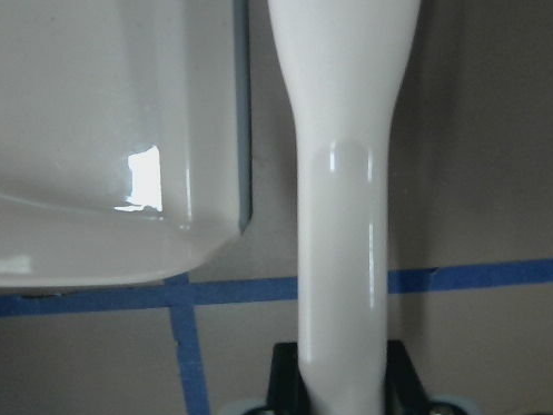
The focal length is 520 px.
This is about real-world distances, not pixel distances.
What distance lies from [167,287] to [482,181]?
0.409ft

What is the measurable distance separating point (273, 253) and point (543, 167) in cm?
10.2

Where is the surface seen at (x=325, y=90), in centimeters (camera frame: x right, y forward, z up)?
(1.2, 12.3, 2.8)

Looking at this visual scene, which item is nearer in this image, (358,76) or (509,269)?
(358,76)

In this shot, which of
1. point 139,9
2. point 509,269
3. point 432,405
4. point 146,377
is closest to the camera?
point 432,405

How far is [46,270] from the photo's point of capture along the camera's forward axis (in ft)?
0.610

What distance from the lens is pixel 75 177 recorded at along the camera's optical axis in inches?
7.32

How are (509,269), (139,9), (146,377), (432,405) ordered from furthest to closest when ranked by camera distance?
1. (146,377)
2. (509,269)
3. (139,9)
4. (432,405)

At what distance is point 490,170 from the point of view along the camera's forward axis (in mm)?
180

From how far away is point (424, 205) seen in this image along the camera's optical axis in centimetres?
18.6

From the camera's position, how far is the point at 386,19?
121 mm

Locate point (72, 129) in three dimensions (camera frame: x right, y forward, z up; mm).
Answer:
(-71, 183, 27)

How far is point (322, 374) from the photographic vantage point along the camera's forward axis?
131mm

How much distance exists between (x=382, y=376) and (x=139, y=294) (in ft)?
0.355

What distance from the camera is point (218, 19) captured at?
6.60 inches

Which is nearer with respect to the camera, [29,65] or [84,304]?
[29,65]

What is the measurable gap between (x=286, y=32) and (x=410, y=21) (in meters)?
0.031

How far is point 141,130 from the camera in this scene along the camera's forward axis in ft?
0.595

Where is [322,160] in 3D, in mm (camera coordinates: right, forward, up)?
(11, 127, 12)

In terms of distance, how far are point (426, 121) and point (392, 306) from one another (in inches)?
2.85

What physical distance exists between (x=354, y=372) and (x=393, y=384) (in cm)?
1.2

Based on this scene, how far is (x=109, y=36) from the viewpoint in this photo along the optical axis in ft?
0.565

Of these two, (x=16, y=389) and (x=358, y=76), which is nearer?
(x=358, y=76)
